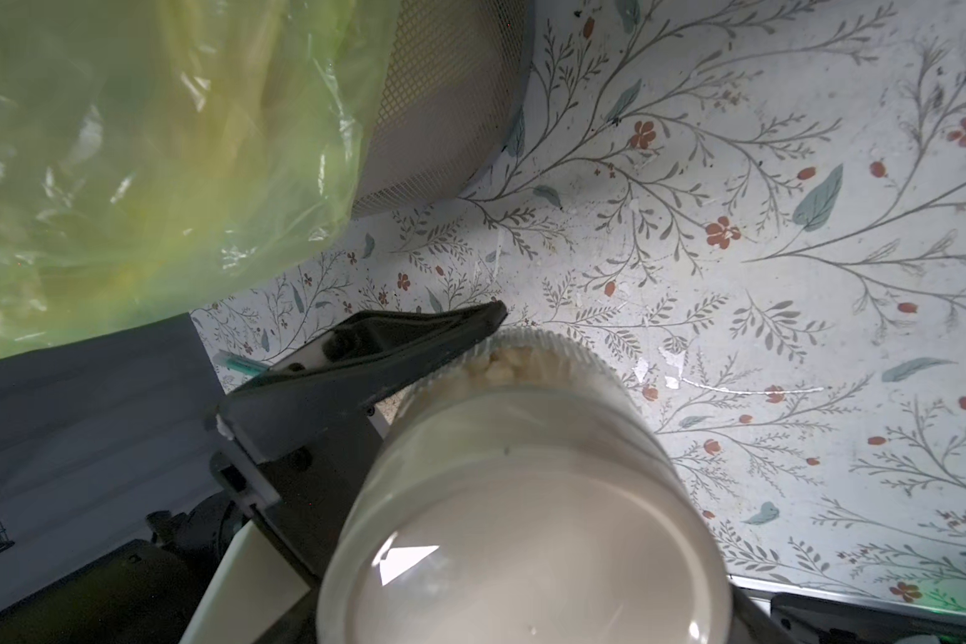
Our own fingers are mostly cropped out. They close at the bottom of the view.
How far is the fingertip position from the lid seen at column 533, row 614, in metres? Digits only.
0.014
